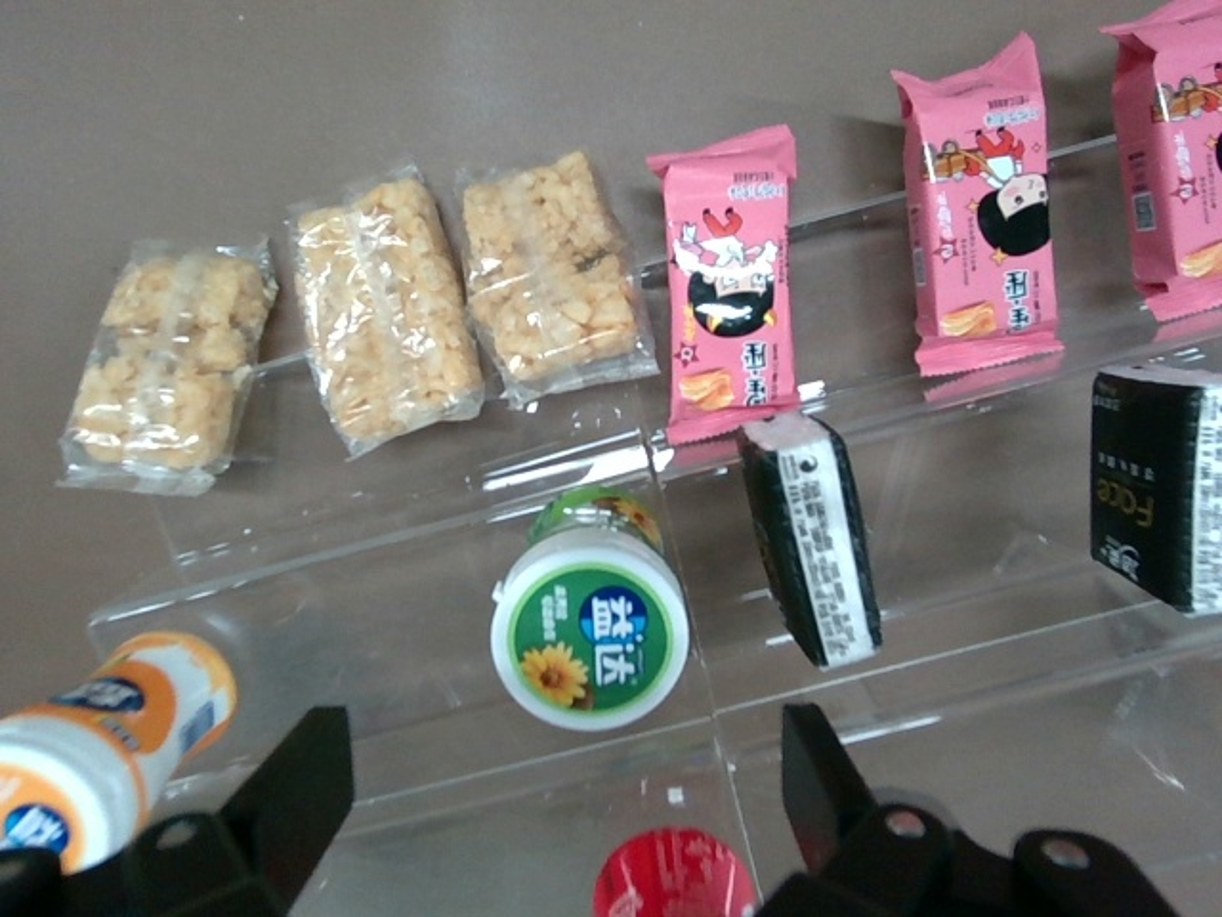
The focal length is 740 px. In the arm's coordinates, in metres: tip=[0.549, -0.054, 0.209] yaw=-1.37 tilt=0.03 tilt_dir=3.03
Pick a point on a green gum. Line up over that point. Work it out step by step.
Green gum: pixel (587, 616)
Going straight down, the gripper lands at: (586, 627)
Offset right in the picture: about 0.001 m
Offset up in the picture: about 0.003 m
Picture right, in the arm's axes = (cos(yaw), sin(yaw)) = (cos(-1.37), sin(-1.37)) = (0.199, -0.980)
Picture up, in the arm's axes = (-sin(yaw), cos(yaw)) = (0.980, 0.199)
Move = offset right * picture right + offset up * picture up = 0.001 * (0.199, -0.980) + 0.003 * (0.980, 0.199) = (0.003, 0.000) m
Goal = tip + move = (0.549, -0.054) + (0.003, 0.000) = (0.552, -0.054) m
Length of the move = sqrt(0.003^2 + 0.000^2) = 0.003 m
Lined up before moving (within 0.02 m)? 0.003 < 0.02, so yes
